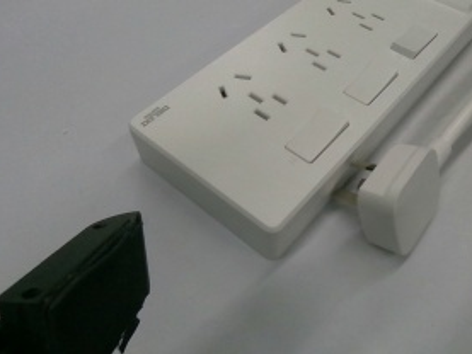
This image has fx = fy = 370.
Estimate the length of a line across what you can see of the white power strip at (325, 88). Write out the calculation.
True span ≈ 8.7 cm
Edge pixels: (259, 30), (382, 139)
Apparent span = sqrt((382 - 259)^2 + (139 - 30)^2) = 164 px
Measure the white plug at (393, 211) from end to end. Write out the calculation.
True span ≈ 4.2 cm
Edge pixels: (385, 248), (409, 145)
Apparent span = sqrt((409 - 385)^2 + (248 - 145)^2) = 106 px
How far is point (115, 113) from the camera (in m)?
0.20
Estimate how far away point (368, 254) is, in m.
0.16
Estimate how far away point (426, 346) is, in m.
0.14
